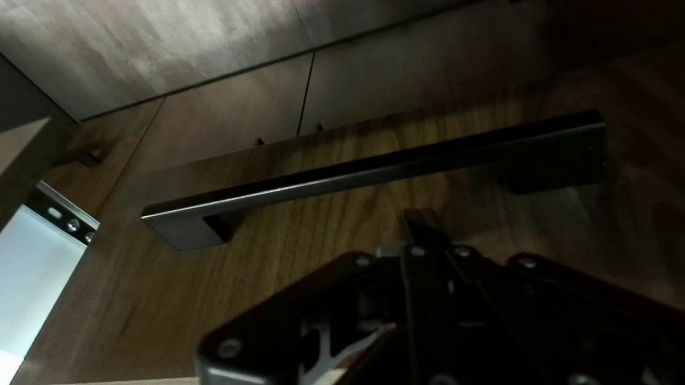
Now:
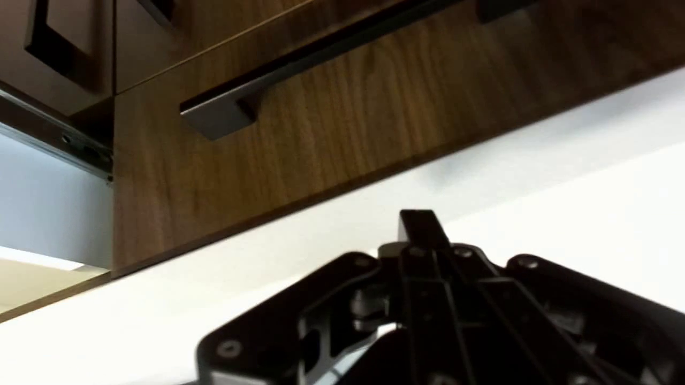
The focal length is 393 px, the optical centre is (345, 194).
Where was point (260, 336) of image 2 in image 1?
on the gripper
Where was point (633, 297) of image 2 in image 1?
on the gripper
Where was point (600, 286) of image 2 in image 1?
on the gripper
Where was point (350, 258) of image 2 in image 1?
on the gripper
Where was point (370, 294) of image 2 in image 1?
on the gripper
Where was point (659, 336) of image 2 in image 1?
on the gripper
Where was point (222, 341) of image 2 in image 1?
on the gripper
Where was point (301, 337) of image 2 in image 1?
on the gripper
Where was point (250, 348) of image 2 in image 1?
on the gripper
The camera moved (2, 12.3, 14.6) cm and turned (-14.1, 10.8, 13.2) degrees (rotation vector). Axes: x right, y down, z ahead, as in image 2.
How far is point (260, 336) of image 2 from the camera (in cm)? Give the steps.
Match in image 1: it moves with the camera, so can't triangulate
Depth by eye ≈ 8.9 cm
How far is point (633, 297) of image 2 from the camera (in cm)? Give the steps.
Match in image 1: it moves with the camera, so can't triangulate
Depth by eye ≈ 10.4 cm
